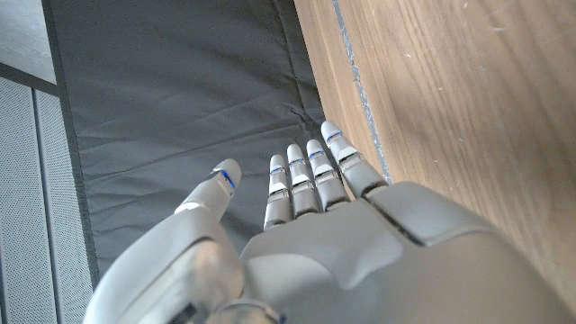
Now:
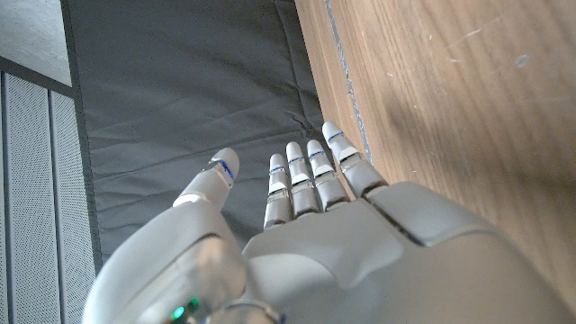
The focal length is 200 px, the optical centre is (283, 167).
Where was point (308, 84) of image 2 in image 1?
[306, 75]
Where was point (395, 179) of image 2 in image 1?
[407, 172]
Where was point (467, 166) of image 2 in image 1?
[510, 152]
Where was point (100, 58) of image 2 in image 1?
[85, 52]
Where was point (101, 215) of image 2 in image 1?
[94, 217]
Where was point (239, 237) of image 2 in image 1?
[239, 235]
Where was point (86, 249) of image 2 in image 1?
[81, 253]
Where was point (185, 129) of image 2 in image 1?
[180, 125]
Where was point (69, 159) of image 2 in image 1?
[58, 161]
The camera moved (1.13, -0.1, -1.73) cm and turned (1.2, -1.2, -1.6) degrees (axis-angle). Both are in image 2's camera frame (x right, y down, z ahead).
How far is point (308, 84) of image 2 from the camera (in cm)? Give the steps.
In image 1: (306, 75)
Lens distortion: small, but non-square pixels can throw off triangulation
Estimated depth ≈ 58.4 cm
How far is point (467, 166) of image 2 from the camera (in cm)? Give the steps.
In image 1: (510, 152)
Lens distortion: small
Corrected for the turn = (510, 152) rotated by (-1.2, 1.2, 1.6) degrees = (520, 162)
Shift in x = 520 - 467 = 53 px
Pixels from centre = 520 - 283 = 237 px
Depth = (focal length * move right - pixels from centre * move ahead) / shift = (200 * 1.13 - 237 * (-1.73)) / 53 = (226 - (-410.01)) / 53 = 636.01 / 53 = 12.0 cm
